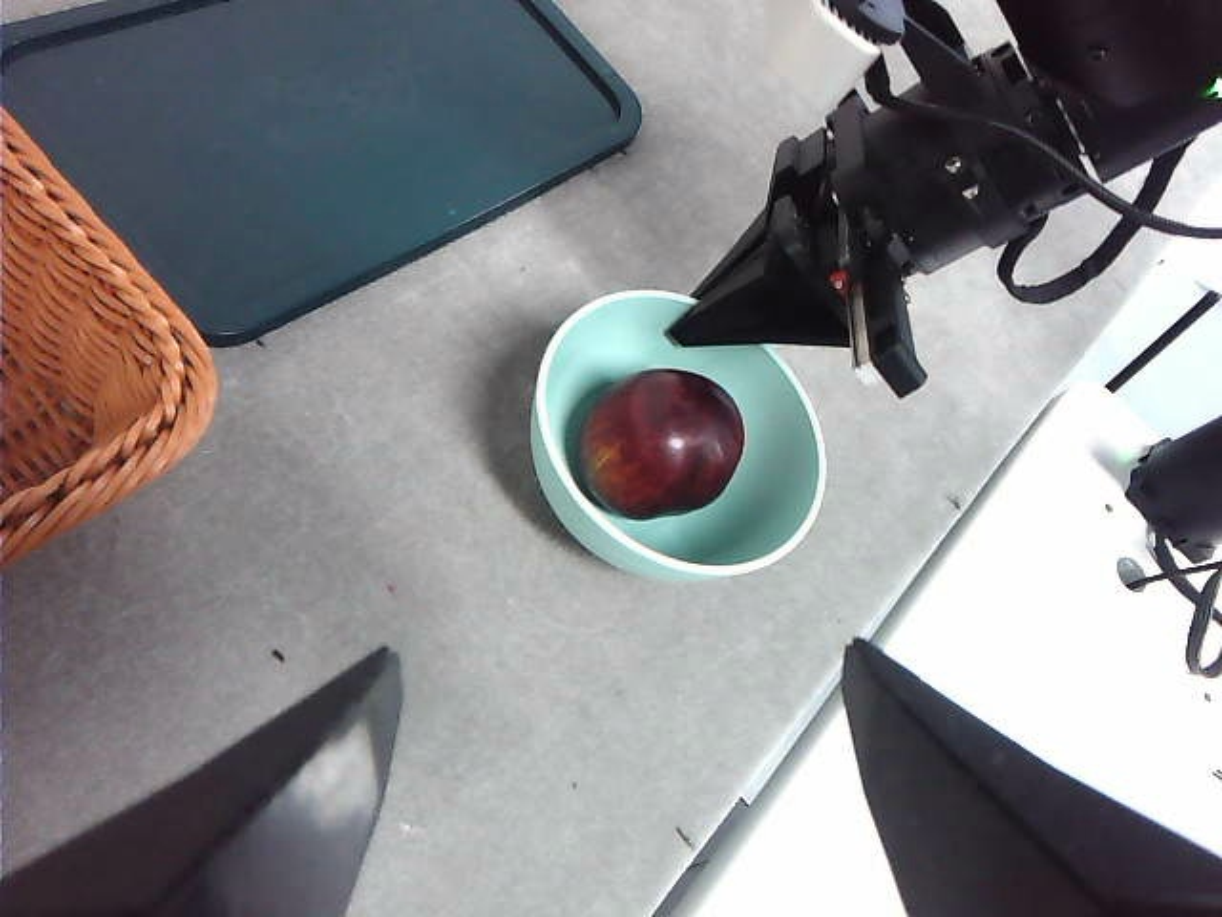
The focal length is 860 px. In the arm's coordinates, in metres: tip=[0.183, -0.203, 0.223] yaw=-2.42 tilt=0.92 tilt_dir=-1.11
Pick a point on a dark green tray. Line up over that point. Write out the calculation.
Dark green tray: pixel (287, 134)
Where the gripper would land: (437, 838)
Error right in the image ~ -0.096 m
Error up in the image ~ 0.275 m
Image right, in the arm's axes = (cos(yaw), sin(yaw)) = (cos(-2.42), sin(-2.42)) = (-0.751, -0.661)
Image up, in the arm's axes = (-sin(yaw), cos(yaw)) = (0.661, -0.751)
Move = error right * image right + error up * image up = -0.096 * (-0.751, -0.661) + 0.275 * (0.661, -0.751) = (0.254, -0.143) m
Target = tip + move = (0.183, -0.203) + (0.254, -0.143) = (0.437, -0.346) m
Distance to move = sqrt(0.254**2 + (-0.143)**2) = 0.291 m
Lined up already (within 0.02 m)? 0.291 >= 0.02, so no
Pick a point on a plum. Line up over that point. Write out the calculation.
Plum: pixel (659, 442)
Where the gripper would land: (437, 838)
Error right in the image ~ 0.060 m
Error up in the image ~ 0.130 m
Image right, in the arm's axes = (cos(yaw), sin(yaw)) = (cos(-2.42), sin(-2.42)) = (-0.751, -0.661)
Image up, in the arm's axes = (-sin(yaw), cos(yaw)) = (0.661, -0.751)
Move = error right * image right + error up * image up = 0.060 * (-0.751, -0.661) + 0.130 * (0.661, -0.751) = (0.041, -0.137) m
Target = tip + move = (0.183, -0.203) + (0.041, -0.137) = (0.224, -0.340) m
Distance to move = sqrt(0.041**2 + (-0.137)**2) = 0.143 m
Lined up already (within 0.02 m)? 0.143 >= 0.02, so no
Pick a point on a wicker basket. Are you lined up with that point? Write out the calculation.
Wicker basket: pixel (79, 362)
Where the gripper would land: (437, 838)
Error right in the image ~ -0.135 m
Error up in the image ~ 0.135 m
Image right, in the arm's axes = (cos(yaw), sin(yaw)) = (cos(-2.42), sin(-2.42)) = (-0.751, -0.661)
Image up, in the arm's axes = (-sin(yaw), cos(yaw)) = (0.661, -0.751)
Move = error right * image right + error up * image up = -0.135 * (-0.751, -0.661) + 0.135 * (0.661, -0.751) = (0.191, -0.012) m
Target = tip + move = (0.183, -0.203) + (0.191, -0.012) = (0.374, -0.215) m
Distance to move = sqrt(0.191**2 + (-0.012)**2) = 0.191 m
Lined up (within 0.02 m)? 0.191 >= 0.02, so no
